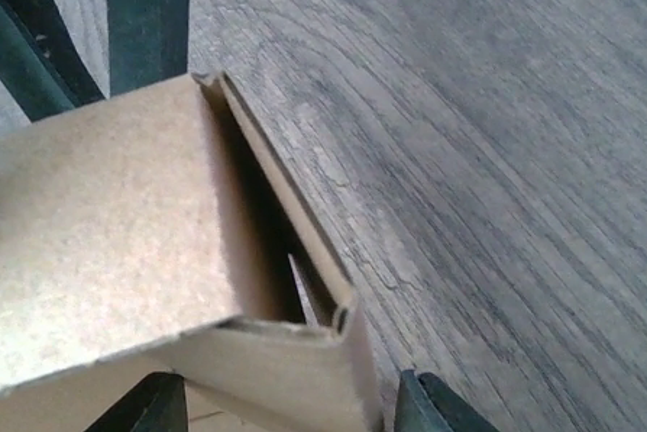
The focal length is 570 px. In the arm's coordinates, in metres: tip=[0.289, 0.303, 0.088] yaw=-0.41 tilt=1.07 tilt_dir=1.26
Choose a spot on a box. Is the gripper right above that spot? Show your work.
Box: pixel (91, 250)
Where the gripper would land: (290, 406)
Gap right in the picture ~ -0.008 m
Gap up in the picture ~ -0.002 m
Picture right, in the arm's axes = (cos(yaw), sin(yaw)) = (cos(-0.41), sin(-0.41)) = (0.917, -0.399)
Picture up, in the arm's axes = (-sin(yaw), cos(yaw)) = (0.399, 0.917)
Move = gap right * picture right + gap up * picture up = -0.008 * (0.917, -0.399) + (-0.002) * (0.399, 0.917) = (-0.008, 0.001) m
New position = tip + move = (0.289, 0.303) + (-0.008, 0.001) = (0.281, 0.304) m
Distance to move = sqrt((-0.008)**2 + 0.001**2) = 0.008 m
Lined up (within 0.02 m)? 0.008 < 0.02, so yes
